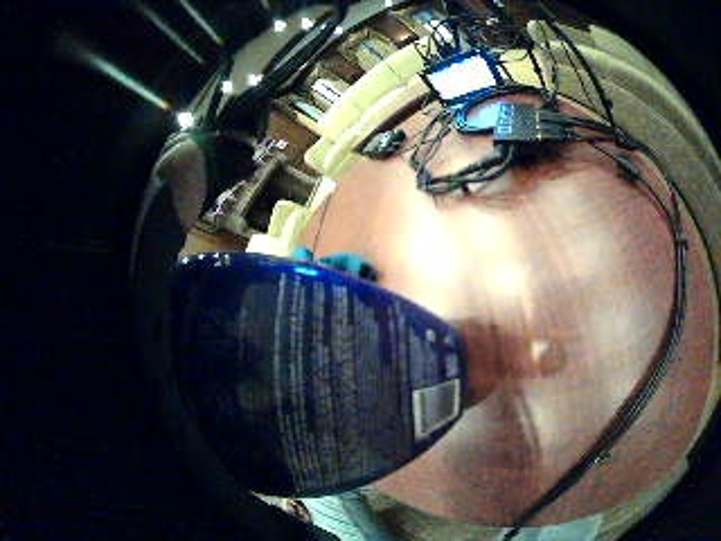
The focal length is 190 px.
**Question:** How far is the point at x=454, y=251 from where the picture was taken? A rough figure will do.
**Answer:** Approximately 17 cm.

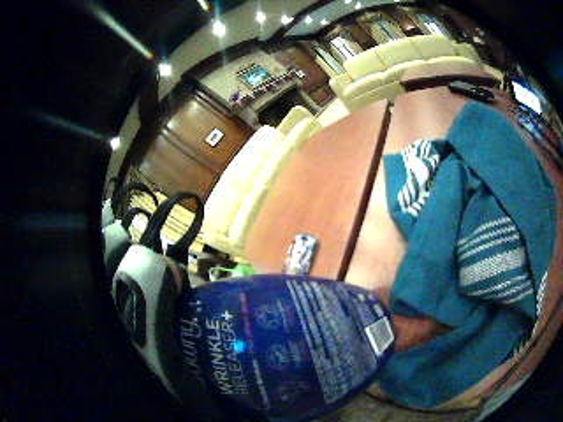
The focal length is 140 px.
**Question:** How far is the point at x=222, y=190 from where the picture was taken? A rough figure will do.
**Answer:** Approximately 129 cm.

